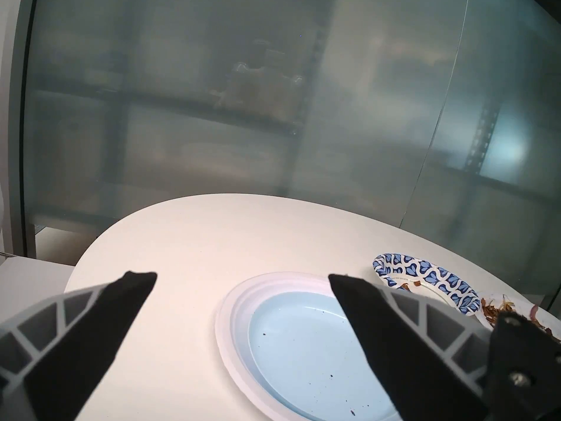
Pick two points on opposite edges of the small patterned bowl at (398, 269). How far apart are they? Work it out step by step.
Actual span ≈ 18.2 cm
Edge pixels: (373, 261), (480, 300)
Span in the image = sqrt((480 - 373)^2 + (300 - 261)^2) = 114 px
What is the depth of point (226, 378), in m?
0.258
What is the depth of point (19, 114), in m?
0.811
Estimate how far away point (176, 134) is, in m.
0.890
